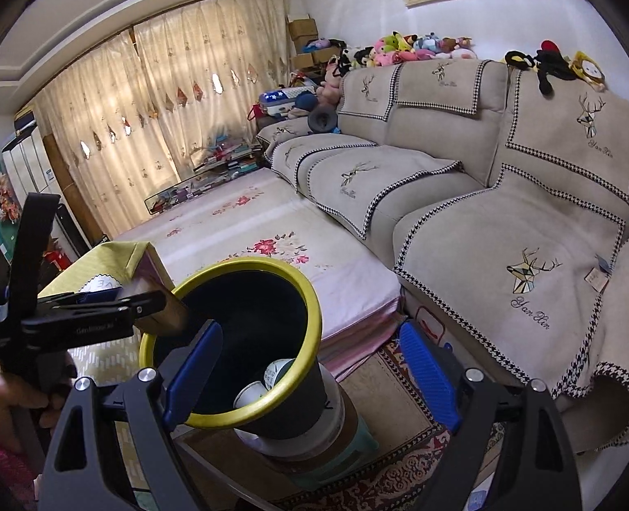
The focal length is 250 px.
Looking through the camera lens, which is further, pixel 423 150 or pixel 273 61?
pixel 273 61

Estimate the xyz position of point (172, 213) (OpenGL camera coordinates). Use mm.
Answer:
(-1316, 390, -2062)

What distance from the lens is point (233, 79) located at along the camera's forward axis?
2.11 metres

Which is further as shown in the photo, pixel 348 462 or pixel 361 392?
pixel 361 392

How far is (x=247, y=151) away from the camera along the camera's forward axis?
2.34 metres

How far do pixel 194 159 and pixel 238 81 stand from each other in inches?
39.57

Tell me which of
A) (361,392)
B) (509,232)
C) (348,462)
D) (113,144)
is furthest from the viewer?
(113,144)

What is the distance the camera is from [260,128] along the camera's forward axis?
6.890 feet

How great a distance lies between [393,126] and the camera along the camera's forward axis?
4.409 ft

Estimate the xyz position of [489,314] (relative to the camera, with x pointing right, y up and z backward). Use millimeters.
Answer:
(404, -135, -468)

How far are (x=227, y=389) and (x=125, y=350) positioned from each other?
201mm

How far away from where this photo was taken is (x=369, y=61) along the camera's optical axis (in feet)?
4.88

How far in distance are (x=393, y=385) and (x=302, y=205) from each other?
113.7 centimetres

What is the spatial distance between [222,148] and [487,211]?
8.466ft

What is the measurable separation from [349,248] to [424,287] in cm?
47.9

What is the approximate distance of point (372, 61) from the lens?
146.8 cm

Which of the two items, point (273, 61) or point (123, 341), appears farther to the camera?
point (273, 61)

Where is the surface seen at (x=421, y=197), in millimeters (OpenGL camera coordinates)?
(375, 205, -814)

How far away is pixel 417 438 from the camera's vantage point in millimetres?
592

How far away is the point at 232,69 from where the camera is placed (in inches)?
80.47

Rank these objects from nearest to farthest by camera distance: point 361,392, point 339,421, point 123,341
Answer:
point 123,341 → point 339,421 → point 361,392

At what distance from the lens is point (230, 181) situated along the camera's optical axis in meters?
2.30

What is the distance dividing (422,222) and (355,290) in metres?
0.35
